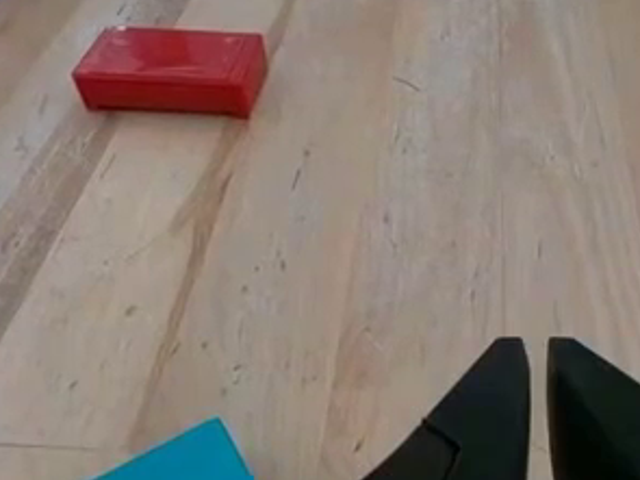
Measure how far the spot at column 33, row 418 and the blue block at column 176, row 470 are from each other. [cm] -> 5.3 cm
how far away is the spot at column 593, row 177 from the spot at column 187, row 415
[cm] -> 15.3 cm
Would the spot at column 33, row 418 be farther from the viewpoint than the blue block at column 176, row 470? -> yep
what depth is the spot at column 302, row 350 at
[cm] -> 20.4 cm
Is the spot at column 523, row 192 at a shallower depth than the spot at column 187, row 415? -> nope
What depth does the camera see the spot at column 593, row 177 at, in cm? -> 23.8 cm
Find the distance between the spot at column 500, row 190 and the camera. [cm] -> 23.9 cm
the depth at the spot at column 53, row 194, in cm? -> 25.9 cm
